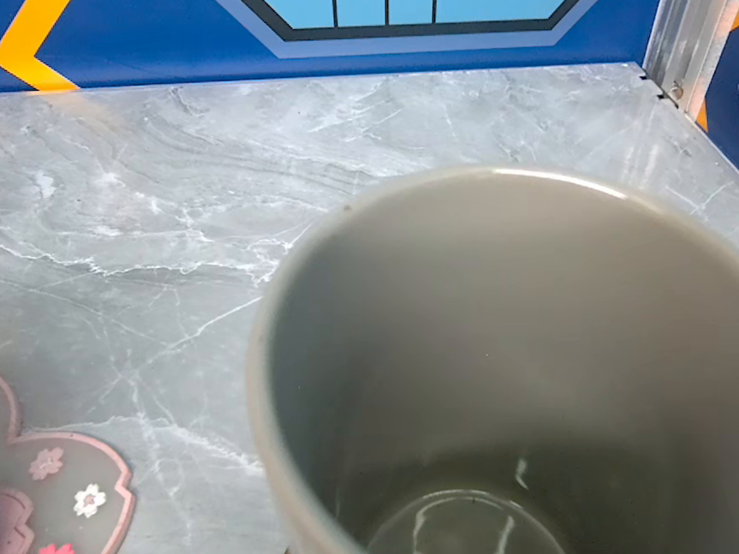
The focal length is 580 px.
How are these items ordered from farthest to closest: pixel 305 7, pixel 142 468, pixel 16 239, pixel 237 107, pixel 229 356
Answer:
pixel 305 7, pixel 237 107, pixel 16 239, pixel 229 356, pixel 142 468

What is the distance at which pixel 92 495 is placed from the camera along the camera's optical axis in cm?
19.8

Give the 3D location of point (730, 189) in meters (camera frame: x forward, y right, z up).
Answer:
(0.309, 0.204, 0.046)

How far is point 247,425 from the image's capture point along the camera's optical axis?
0.707 ft

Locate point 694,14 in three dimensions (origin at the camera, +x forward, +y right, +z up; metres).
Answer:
(0.418, 0.244, 0.184)

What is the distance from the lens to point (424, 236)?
106mm

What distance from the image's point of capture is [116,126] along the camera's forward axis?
367mm

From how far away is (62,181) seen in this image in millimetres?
327

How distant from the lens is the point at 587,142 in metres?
0.345

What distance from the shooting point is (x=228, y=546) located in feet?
0.607

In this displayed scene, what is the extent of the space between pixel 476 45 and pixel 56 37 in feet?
0.968

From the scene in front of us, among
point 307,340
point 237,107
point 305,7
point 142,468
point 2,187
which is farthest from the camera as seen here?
point 305,7

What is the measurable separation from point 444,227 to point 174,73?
1.282 ft

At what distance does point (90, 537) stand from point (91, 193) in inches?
7.21

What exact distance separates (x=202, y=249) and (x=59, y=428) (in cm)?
9.7

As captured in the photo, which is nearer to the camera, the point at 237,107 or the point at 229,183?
the point at 229,183

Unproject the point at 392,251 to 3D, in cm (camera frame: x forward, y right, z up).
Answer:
(10.4, 0.5, 0.4)

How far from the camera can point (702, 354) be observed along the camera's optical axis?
9.6 centimetres

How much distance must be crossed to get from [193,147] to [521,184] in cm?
28.0

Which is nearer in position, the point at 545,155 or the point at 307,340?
the point at 307,340

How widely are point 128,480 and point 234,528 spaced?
0.041 meters

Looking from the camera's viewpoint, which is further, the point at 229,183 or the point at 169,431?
the point at 229,183

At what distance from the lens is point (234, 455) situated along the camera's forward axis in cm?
20.8
